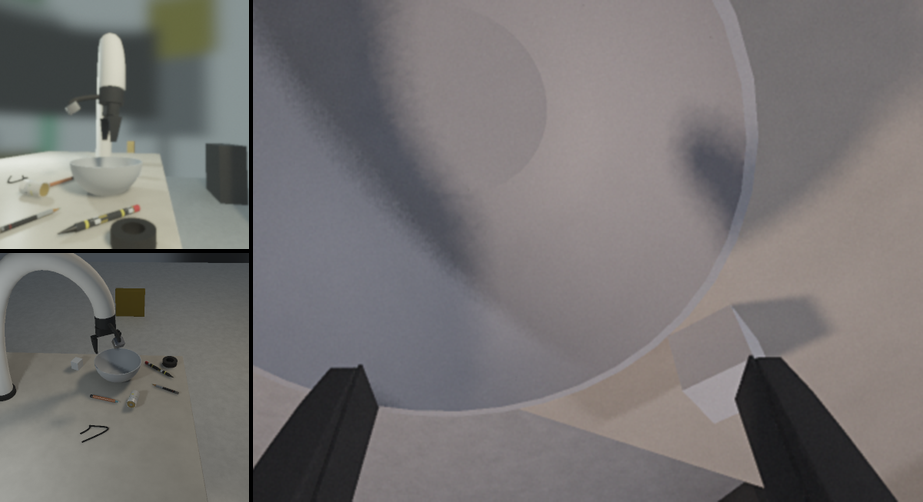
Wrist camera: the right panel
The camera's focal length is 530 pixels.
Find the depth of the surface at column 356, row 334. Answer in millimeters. Estimated at 199 millimeters.
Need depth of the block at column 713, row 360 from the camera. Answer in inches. 10.0 inches from the camera.
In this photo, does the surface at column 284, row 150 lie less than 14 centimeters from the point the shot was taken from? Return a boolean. false
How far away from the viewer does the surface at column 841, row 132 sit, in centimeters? 22.0 centimeters from the camera.
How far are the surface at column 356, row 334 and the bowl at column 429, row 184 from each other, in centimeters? About 6.6 centimeters, straight-line.
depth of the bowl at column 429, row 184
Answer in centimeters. Approximately 21.4 centimeters.
